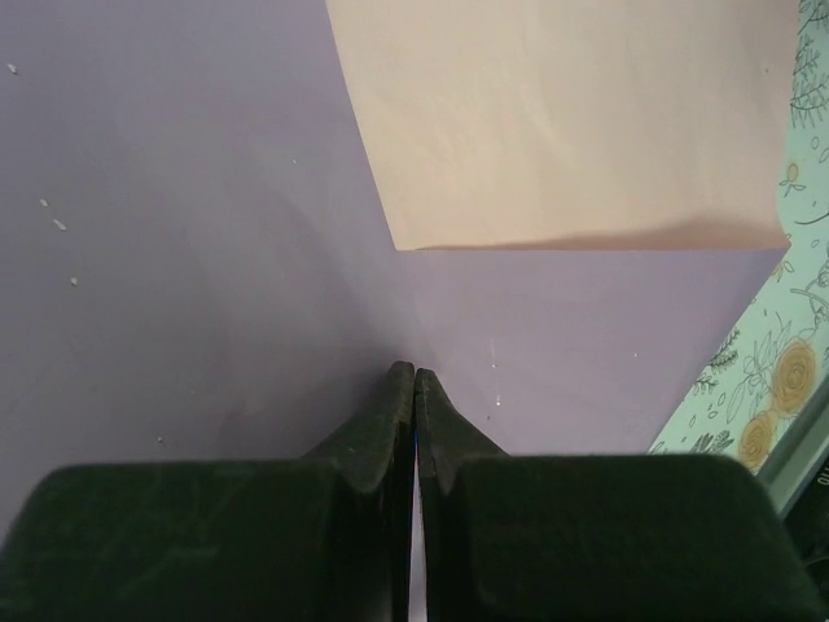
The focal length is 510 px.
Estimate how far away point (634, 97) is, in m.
0.19
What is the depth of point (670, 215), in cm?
20.3
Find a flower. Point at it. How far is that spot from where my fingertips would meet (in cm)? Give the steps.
Where the fingertips would meet: pixel (413, 376), depth ≈ 14.9 cm
Flower: pixel (795, 372), depth ≈ 25.9 cm
Ahead = object depth - fingertip depth = 25.9 - 14.9 = 11.0 cm
Right of the fingertips ≈ 19.8 cm
Down from the fingertips ≈ 1.2 cm
Total distance = √(ahead² + right² + down²) = √(11.0² + 19.8² + 1.2²) = 22.7 cm
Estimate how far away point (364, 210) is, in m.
0.14
